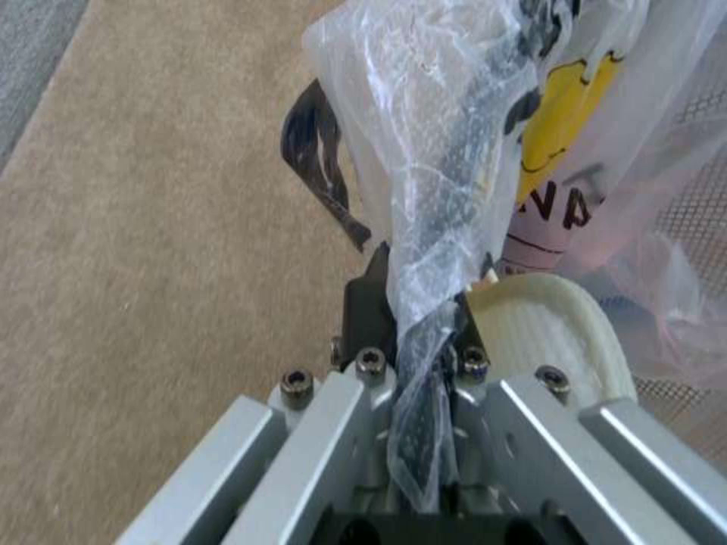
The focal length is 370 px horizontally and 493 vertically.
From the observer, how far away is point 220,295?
0.43 meters

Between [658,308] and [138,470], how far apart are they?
414mm

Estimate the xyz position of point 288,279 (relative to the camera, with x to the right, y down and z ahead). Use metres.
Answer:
(-0.092, 0.005, 0.457)

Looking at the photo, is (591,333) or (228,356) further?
(228,356)

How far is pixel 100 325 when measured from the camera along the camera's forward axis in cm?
38.5

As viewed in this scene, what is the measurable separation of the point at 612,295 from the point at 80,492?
431 millimetres

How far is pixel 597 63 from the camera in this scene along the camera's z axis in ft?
0.41

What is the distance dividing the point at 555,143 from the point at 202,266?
0.40 meters

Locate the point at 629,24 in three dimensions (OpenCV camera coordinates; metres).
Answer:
(0.085, -0.060, 0.118)

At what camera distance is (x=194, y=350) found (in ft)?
1.31

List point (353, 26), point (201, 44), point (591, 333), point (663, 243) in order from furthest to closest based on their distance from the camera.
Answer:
point (201, 44) > point (663, 243) > point (591, 333) > point (353, 26)

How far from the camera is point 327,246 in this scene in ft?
1.61

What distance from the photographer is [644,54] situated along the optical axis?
0.13 meters

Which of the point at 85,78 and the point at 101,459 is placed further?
the point at 85,78

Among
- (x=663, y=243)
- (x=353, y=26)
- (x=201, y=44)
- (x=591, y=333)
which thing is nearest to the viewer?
(x=353, y=26)

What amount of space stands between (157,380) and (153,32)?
17.25 inches

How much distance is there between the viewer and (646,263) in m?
0.20

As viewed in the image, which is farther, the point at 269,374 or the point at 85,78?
the point at 85,78

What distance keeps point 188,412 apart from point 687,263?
1.322ft

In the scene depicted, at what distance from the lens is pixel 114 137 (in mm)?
487

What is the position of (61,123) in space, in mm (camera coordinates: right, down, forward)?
(-392, -147, 476)

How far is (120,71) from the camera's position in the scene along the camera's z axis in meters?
0.53

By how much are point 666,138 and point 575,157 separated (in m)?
0.04
